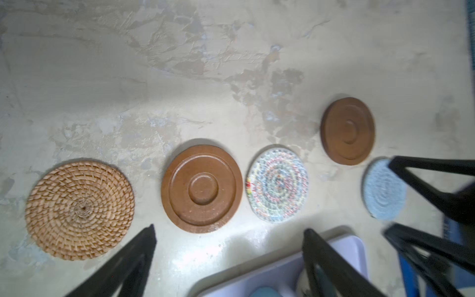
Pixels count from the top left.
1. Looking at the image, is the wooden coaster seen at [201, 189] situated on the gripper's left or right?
left
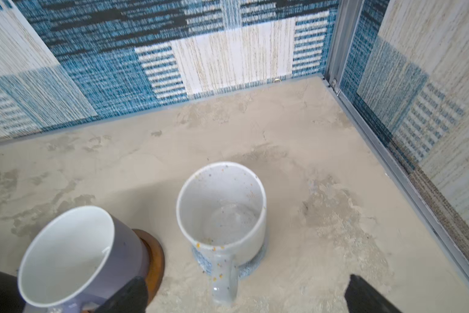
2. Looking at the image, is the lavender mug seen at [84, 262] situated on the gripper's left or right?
left
